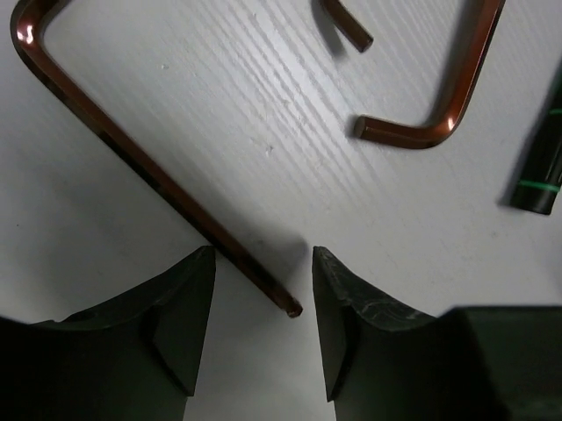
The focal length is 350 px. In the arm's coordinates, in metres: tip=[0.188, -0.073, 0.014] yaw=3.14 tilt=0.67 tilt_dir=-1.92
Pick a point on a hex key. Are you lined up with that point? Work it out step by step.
Hex key: at (32, 15)
Spot straight below the gripper: (259, 247)
Offset right in the image ≈ -0.076 m
Offset up in the image ≈ 0.089 m
Image right, in the arm's axes = (cos(yaw), sin(yaw)) = (cos(3.14), sin(3.14)) = (-1.000, 0.002)
Image up, in the arm's axes = (-sin(yaw), cos(yaw)) = (-0.002, -1.000)
Move = offset right × image right + offset up × image up = -0.076 × (-1.000, 0.002) + 0.089 × (-0.002, -1.000) = (0.076, -0.089) m
Target = tip + move = (0.188, -0.073) + (0.076, -0.089) = (0.264, -0.162) m
Distance to move = √(0.076² + (-0.089)²) = 0.117 m
Lined up (within 0.02 m)? 0.117 ≥ 0.02, so no
